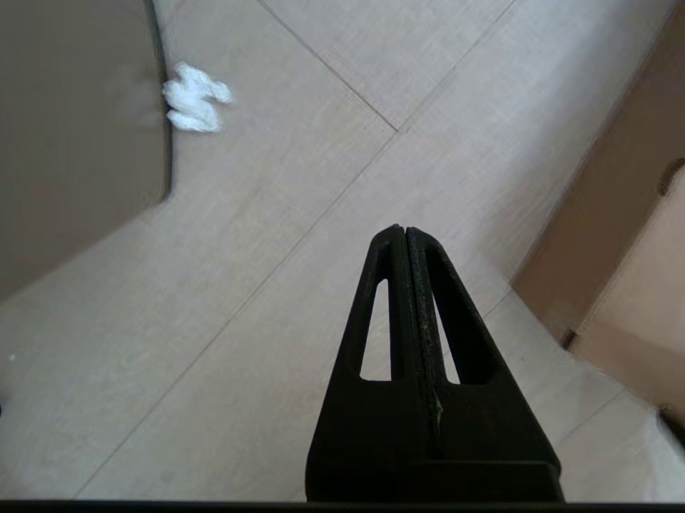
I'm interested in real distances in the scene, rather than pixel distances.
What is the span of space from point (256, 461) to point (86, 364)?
0.226m

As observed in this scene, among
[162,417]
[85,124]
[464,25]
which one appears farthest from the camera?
[162,417]

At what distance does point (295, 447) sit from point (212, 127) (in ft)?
1.241

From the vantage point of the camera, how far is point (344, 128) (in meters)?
0.437

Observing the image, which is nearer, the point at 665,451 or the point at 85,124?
the point at 85,124

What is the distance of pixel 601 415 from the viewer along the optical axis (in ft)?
1.802

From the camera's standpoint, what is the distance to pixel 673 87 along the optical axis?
1.196 feet

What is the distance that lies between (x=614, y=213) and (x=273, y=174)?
308 mm

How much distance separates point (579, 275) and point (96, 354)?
1.646ft

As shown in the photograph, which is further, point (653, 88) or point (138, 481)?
point (138, 481)

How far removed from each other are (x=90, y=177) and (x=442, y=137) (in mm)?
295

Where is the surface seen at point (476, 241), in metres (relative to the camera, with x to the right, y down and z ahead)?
(0.138, -0.016, 0.473)

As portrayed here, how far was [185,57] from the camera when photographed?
417 mm

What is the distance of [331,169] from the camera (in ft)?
1.475

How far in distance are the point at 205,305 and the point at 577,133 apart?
412 millimetres

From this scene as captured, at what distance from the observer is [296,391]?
0.535m

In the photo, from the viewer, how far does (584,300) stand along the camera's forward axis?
1.256 ft

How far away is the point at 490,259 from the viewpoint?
0.479 metres

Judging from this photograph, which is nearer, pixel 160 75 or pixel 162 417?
pixel 160 75

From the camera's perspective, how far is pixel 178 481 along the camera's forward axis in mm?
579

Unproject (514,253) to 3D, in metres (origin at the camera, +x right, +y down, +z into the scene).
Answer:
(0.180, -0.003, 0.477)

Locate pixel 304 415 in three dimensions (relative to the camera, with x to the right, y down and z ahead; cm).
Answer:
(-4.5, 18.8, 54.5)

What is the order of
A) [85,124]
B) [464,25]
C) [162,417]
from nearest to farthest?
[85,124], [464,25], [162,417]
